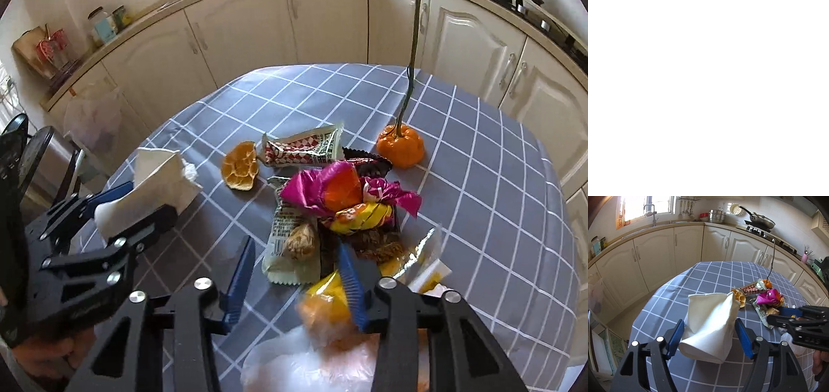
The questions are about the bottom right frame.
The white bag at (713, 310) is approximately 6 centimeters in width.
